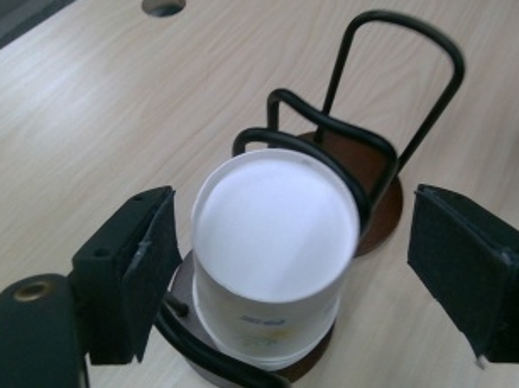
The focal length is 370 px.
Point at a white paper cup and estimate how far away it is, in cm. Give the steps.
Location: (274, 215)
Endpoints: (193, 235), (342, 278)
Apparent size = √((342 − 193)² + (278 − 235)²) = 155 px
Actual size ≈ 5.2 cm
Distance from the camera = focal length × actual size ÷ apparent size = 370 × 5.2 ÷ 155 = 12.4 cm
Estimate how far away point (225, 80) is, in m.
0.35
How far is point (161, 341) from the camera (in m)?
0.23
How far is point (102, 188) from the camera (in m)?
0.29
